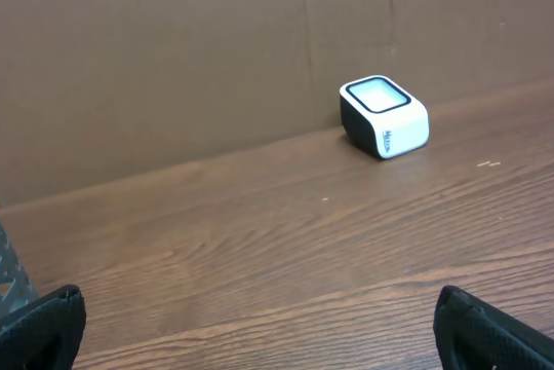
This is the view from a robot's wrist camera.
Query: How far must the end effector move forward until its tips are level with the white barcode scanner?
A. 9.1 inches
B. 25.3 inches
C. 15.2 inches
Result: C
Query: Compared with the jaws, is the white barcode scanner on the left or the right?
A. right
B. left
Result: A
